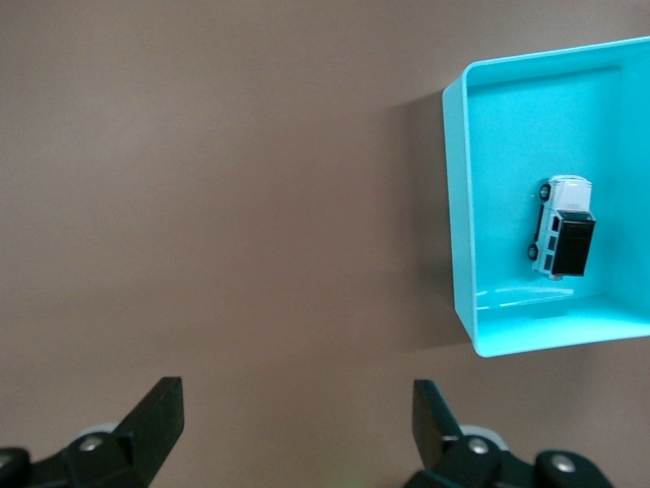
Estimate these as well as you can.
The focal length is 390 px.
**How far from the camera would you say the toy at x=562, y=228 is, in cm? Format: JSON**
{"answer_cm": 47.0}

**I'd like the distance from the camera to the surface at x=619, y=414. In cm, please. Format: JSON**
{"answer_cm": 59.2}

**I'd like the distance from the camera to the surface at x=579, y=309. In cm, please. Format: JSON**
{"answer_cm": 52.5}

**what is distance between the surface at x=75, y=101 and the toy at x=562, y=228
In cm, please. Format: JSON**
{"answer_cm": 60.8}

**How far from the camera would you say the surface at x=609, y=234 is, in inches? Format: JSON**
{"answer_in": 20.8}

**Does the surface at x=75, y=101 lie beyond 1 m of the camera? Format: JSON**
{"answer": false}

